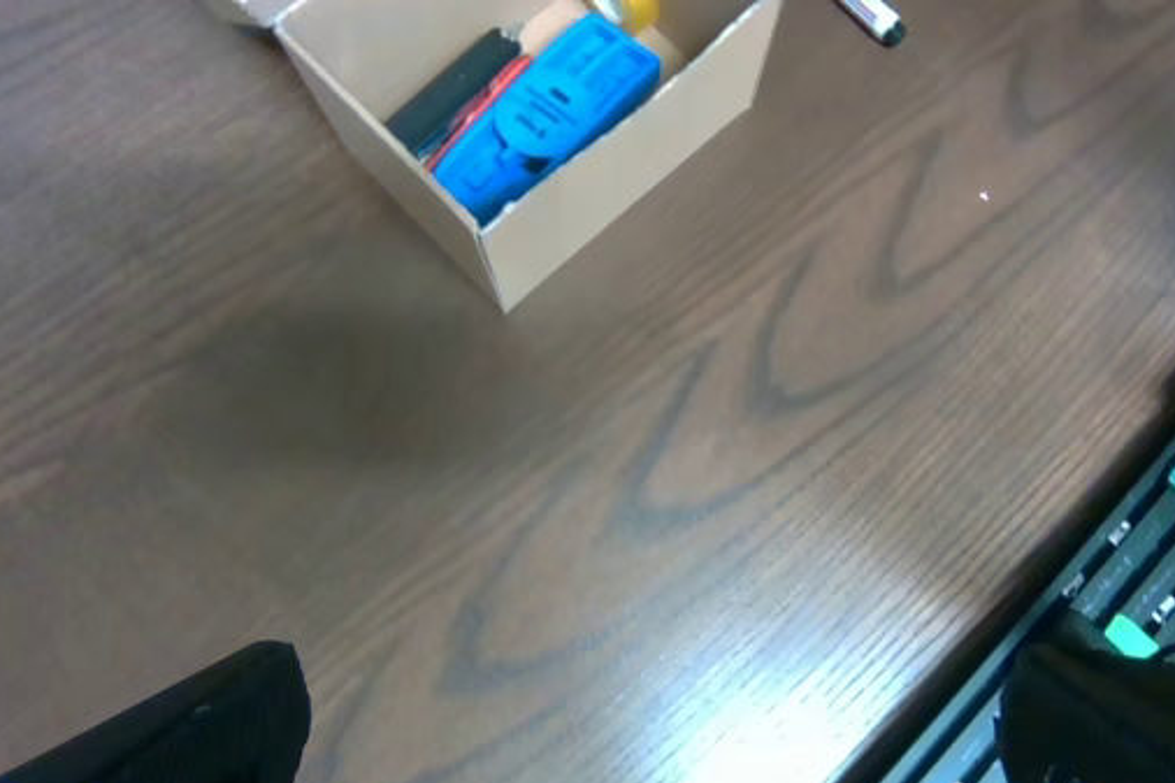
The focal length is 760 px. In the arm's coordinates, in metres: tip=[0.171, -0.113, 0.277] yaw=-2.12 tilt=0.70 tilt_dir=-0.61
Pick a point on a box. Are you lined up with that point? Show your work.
Box: pixel (370, 47)
Spot straight below the gripper: (612, 626)
Gap right in the picture: about -0.129 m
Gap up in the picture: about 0.280 m
Picture right, in the arm's axes = (cos(yaw), sin(yaw)) = (cos(-2.12), sin(-2.12)) = (-0.522, -0.853)
Picture up, in the arm's axes = (-sin(yaw), cos(yaw)) = (0.853, -0.522)
Move = gap right * picture right + gap up * picture up = -0.129 * (-0.522, -0.853) + 0.280 * (0.853, -0.522) = (0.306, -0.036) m
New position = tip + move = (0.171, -0.113) + (0.306, -0.036) = (0.477, -0.149) m
Length of the move = sqrt(0.306^2 + (-0.036)^2) = 0.308 m
Lined up (within 0.02 m)? 0.308 >= 0.02, so no
